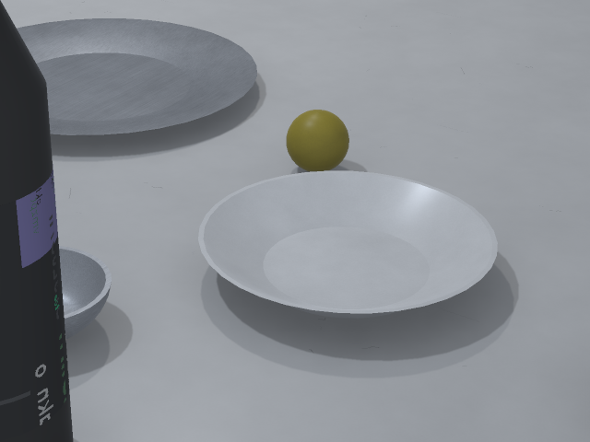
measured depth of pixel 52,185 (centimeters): 53.3
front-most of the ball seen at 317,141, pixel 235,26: ball seen at 317,141
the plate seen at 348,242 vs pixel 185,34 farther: pixel 185,34
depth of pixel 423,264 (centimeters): 76.5
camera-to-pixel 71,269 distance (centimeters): 72.5
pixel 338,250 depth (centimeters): 77.9
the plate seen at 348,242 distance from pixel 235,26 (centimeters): 41.2
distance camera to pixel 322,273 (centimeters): 75.3
